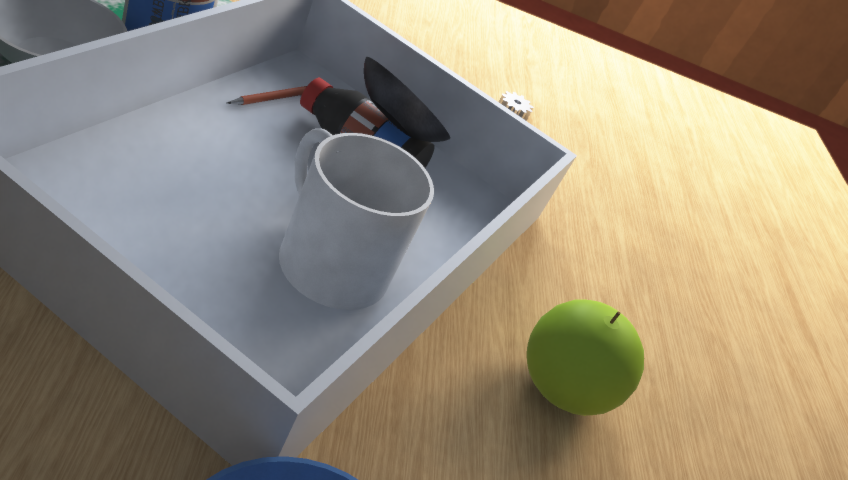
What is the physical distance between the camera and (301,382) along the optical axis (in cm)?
52.7

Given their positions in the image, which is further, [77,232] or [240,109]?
[240,109]

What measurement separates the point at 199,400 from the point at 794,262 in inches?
27.01

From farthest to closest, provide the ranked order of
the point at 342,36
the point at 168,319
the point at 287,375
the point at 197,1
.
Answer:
the point at 342,36 → the point at 197,1 → the point at 287,375 → the point at 168,319

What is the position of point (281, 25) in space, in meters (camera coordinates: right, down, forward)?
(-0.133, -0.200, 0.770)

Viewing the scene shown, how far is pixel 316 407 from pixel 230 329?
116mm

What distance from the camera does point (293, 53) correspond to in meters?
0.815

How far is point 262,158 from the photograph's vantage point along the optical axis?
2.223 ft

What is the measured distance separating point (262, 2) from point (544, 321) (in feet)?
1.224

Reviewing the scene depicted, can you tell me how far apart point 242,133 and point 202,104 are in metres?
0.045

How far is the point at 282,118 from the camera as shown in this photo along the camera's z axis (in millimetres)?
729

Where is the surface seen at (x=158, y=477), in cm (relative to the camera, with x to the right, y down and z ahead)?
(-14.4, 12.9, 45.0)

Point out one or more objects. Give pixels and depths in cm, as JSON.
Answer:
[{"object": "mug", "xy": [345, 233], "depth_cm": 54.2}, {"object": "pen", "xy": [268, 96], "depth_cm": 73.4}]

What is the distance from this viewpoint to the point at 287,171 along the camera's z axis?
677 millimetres

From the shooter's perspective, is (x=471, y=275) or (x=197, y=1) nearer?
(x=471, y=275)

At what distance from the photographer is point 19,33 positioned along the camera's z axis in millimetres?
670

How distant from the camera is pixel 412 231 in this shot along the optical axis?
1.844 feet

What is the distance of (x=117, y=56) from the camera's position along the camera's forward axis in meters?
0.604
